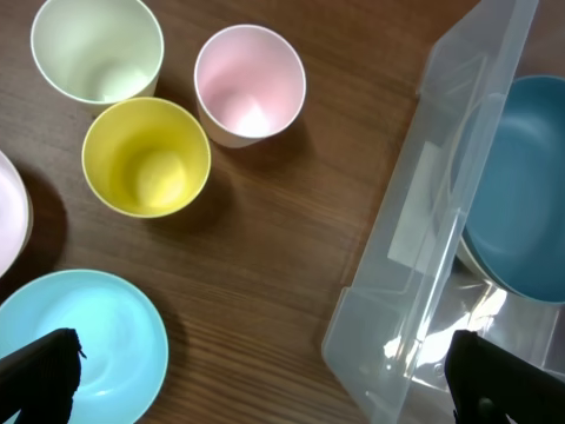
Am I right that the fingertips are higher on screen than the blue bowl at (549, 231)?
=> no
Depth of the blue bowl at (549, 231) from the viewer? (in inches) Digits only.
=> 14.9
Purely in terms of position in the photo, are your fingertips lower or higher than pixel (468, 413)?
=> higher
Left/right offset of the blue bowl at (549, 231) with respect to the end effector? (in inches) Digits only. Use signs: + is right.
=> +11.1
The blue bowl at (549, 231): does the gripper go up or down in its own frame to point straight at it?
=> down
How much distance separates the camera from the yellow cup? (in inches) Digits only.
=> 12.3
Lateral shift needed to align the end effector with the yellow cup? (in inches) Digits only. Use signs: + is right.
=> -3.9
